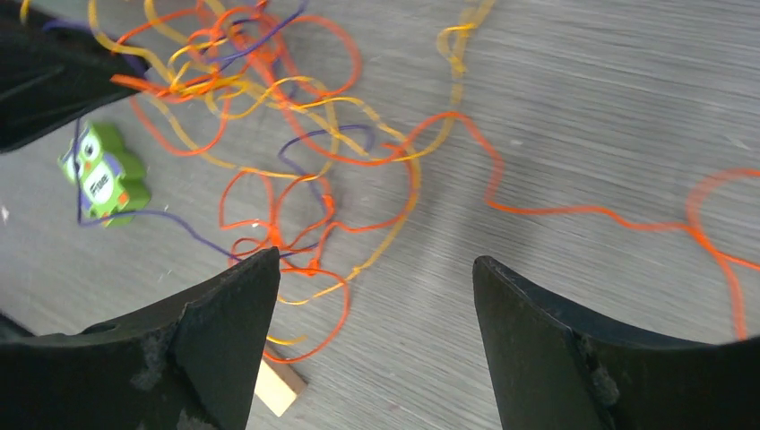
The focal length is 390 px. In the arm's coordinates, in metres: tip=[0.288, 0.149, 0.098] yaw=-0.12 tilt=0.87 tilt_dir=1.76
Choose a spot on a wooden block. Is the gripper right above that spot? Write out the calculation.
Wooden block: pixel (280, 384)
Where the gripper would land: (424, 236)
Gap right in the picture ≈ -0.093 m
Gap up in the picture ≈ -0.103 m
Picture right, in the arm's axes = (cos(yaw), sin(yaw)) = (cos(-0.12), sin(-0.12)) = (0.993, -0.120)
Picture up, in the arm's axes = (-sin(yaw), cos(yaw)) = (0.120, 0.993)
Move = gap right * picture right + gap up * picture up = -0.093 * (0.993, -0.120) + (-0.103) * (0.120, 0.993) = (-0.105, -0.091) m
Goal = tip + move = (0.288, 0.149) + (-0.105, -0.091) = (0.183, 0.058) m
Distance to move = sqrt((-0.105)^2 + (-0.091)^2) = 0.139 m
Lined up (within 0.02 m)? 0.139 >= 0.02, so no
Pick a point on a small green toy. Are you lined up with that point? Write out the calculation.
Small green toy: pixel (115, 193)
Where the gripper would land: (424, 236)
Gap right in the picture ≈ -0.224 m
Gap up in the picture ≈ 0.023 m
Picture right, in the arm's axes = (cos(yaw), sin(yaw)) = (cos(-0.12), sin(-0.12)) = (0.993, -0.120)
Picture up, in the arm's axes = (-sin(yaw), cos(yaw)) = (0.120, 0.993)
Move = gap right * picture right + gap up * picture up = -0.224 * (0.993, -0.120) + 0.023 * (0.120, 0.993) = (-0.220, 0.050) m
Goal = tip + move = (0.288, 0.149) + (-0.220, 0.050) = (0.068, 0.199) m
Distance to move = sqrt((-0.220)^2 + 0.050^2) = 0.226 m
Lined up (within 0.02 m)? 0.226 >= 0.02, so no
